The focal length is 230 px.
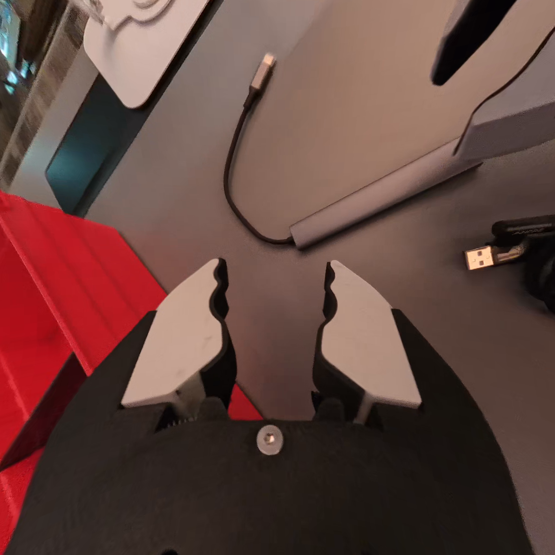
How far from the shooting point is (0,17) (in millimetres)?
1739

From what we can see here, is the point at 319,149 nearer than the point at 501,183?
No

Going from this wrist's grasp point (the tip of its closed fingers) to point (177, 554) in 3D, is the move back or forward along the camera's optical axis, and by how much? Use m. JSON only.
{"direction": "back", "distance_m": 0.106}

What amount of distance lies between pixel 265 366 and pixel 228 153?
7.36 inches

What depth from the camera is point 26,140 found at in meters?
1.864

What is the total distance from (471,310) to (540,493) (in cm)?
10.4

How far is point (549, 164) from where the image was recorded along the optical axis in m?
0.129

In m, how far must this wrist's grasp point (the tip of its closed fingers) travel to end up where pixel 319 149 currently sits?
0.102

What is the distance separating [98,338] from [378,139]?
22.4 cm

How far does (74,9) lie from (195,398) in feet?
9.041

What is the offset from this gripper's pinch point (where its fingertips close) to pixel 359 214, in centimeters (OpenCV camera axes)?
(5.8, -3.5, 1.9)

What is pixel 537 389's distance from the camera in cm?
13.0

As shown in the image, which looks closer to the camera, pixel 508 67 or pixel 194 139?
pixel 508 67

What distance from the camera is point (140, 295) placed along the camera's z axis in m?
0.199

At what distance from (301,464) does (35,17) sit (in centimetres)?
293.0

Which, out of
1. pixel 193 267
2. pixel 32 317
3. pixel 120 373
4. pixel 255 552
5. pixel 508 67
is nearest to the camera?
pixel 255 552

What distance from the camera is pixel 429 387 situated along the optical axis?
0.209ft

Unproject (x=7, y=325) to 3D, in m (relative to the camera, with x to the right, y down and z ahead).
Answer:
(-0.302, 0.054, 0.261)

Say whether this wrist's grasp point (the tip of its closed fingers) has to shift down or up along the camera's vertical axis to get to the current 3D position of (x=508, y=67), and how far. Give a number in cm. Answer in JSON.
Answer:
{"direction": "up", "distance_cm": 11.4}

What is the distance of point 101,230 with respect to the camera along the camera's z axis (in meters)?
0.241

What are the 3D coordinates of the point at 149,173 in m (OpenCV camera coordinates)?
(-0.139, -0.113, 0.253)

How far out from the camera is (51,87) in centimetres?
170.7

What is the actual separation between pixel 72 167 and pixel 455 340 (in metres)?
0.455

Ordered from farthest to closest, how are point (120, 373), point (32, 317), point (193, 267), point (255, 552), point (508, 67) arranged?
point (32, 317) → point (193, 267) → point (508, 67) → point (120, 373) → point (255, 552)

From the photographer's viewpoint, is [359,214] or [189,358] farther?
[359,214]

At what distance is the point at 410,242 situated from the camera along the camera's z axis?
0.156m

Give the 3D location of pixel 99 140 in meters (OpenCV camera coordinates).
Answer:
(-0.221, -0.170, 0.288)
